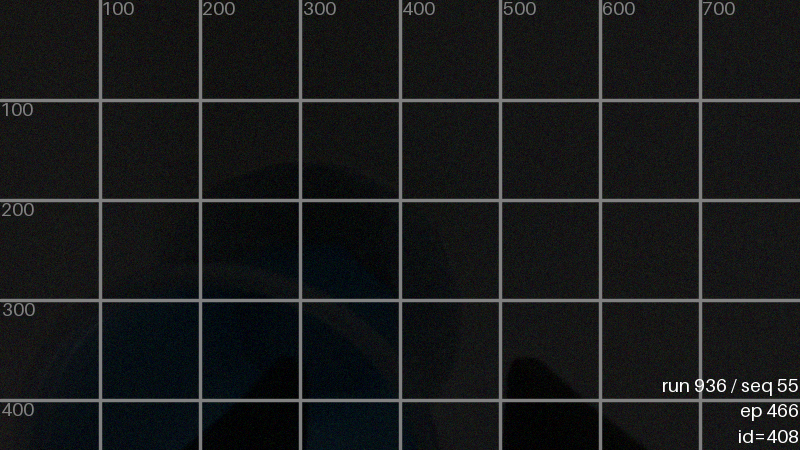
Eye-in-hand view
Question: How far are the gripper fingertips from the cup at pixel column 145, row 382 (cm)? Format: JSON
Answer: {"result_cm": 7.7}

